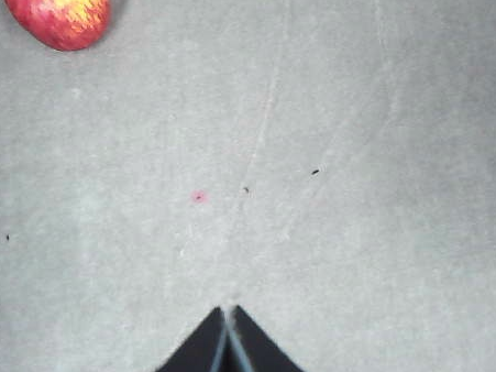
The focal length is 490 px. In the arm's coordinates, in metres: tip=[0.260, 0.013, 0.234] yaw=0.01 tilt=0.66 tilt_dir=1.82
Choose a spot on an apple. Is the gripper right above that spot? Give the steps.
Apple: pixel (58, 1)
Spot straight below the gripper: (285, 343)
Error right in the picture: about -0.152 m
Error up in the picture: about 0.236 m
Picture right, in the arm's axes = (cos(yaw), sin(yaw)) = (cos(0.01), sin(0.01)) = (1.000, 0.010)
Picture up, in the arm's axes = (-sin(yaw), cos(yaw)) = (-0.010, 1.000)
Move = error right * picture right + error up * picture up = -0.152 * (1.000, 0.010) + 0.236 * (-0.010, 1.000) = (-0.154, 0.234) m
New position = tip + move = (0.260, 0.013) + (-0.154, 0.234) = (0.106, 0.247) m
Distance to move = sqrt((-0.154)^2 + 0.234^2) = 0.280 m
Lined up (within 0.02 m)? 0.280 >= 0.02, so no
